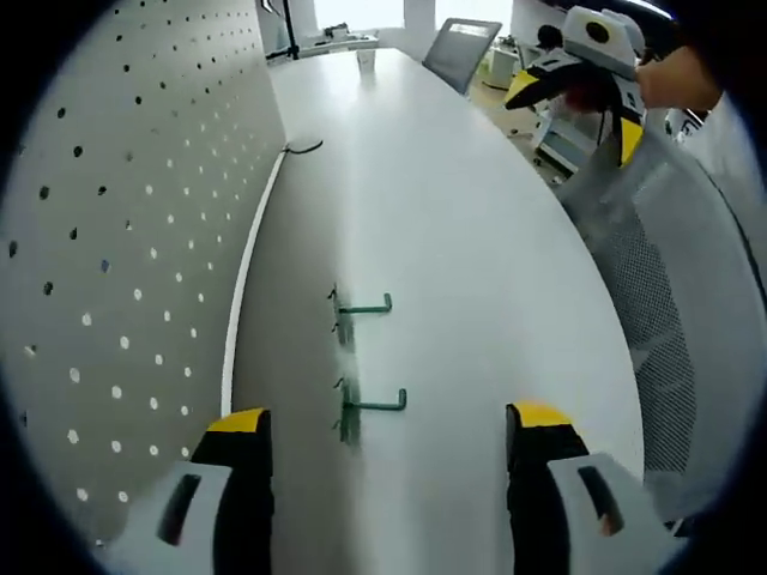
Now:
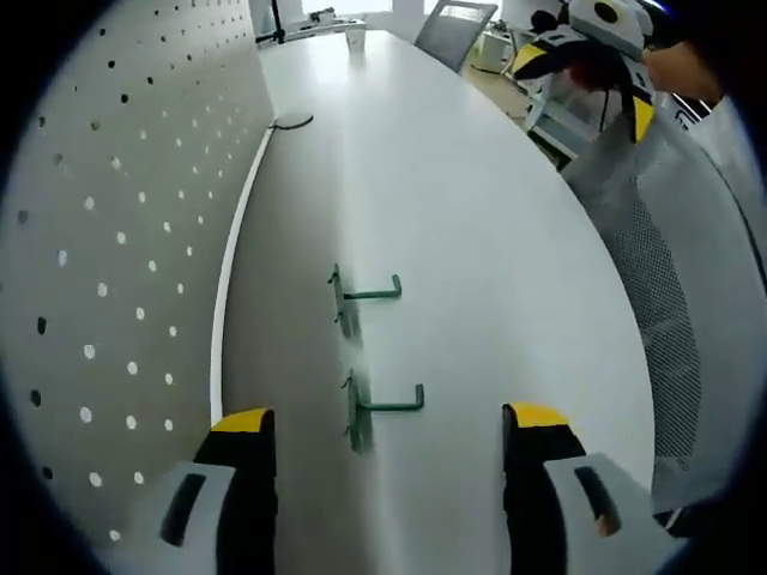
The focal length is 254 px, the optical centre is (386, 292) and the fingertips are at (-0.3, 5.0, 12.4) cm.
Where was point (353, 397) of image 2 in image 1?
[342, 396]
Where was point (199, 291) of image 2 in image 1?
[216, 301]
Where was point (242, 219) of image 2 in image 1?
[255, 240]
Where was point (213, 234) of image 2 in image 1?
[230, 252]
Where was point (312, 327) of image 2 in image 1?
[311, 336]
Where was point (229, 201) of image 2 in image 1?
[244, 223]
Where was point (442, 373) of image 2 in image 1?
[426, 379]
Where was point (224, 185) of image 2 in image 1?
[240, 207]
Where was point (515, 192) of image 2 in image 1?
[507, 214]
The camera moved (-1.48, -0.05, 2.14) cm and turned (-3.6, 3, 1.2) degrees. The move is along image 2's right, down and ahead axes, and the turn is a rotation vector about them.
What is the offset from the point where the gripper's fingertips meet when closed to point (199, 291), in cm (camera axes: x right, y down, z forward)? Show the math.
Match in image 1: (216, 301)
Lens distortion: too large to triangulate
Depth ~ 13.0 cm
Right of the camera ~ -11.9 cm
Down from the camera ~ -0.1 cm
From the fingertips = (right, down, depth) - fingertips = (-11.9, -0.1, 13.0) - (-0.3, 5.0, 12.4) = (-11.6, -5.1, 0.6) cm
Would the fingertips close on that exact spot? no
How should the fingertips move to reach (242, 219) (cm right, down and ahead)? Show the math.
Match in image 1: (255, 240)
Lens distortion: too large to triangulate
Depth ~ 19.5 cm
Right of the camera ~ -12.9 cm
Down from the camera ~ -6.6 cm
From the fingertips = (right, down, depth) - fingertips = (-12.9, -6.6, 19.5) - (-0.3, 5.0, 12.4) = (-12.6, -11.6, 7.1) cm
Would the fingertips close on that exact spot? no
